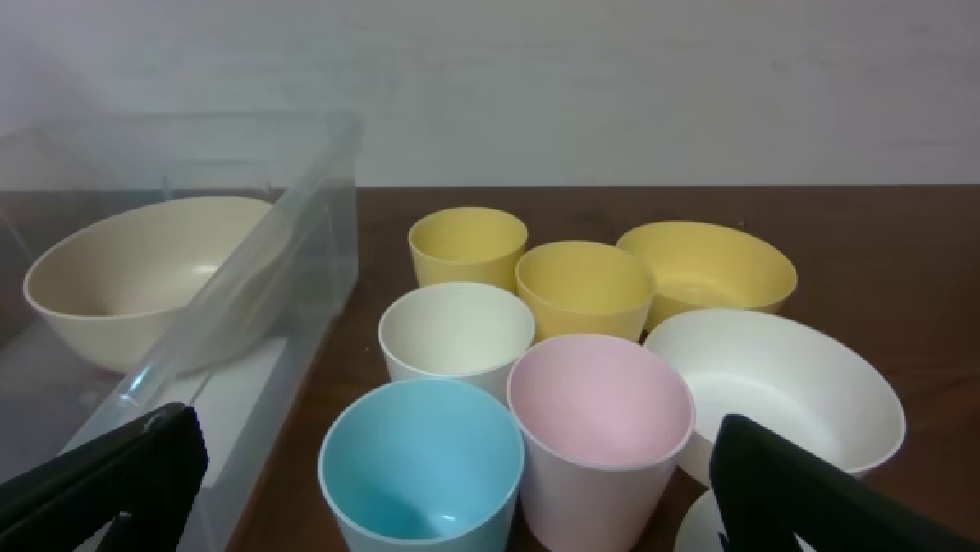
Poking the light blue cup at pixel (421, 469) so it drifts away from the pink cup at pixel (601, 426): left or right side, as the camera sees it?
Right.

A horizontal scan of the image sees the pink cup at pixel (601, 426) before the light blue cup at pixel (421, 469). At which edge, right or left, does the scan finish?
Left.

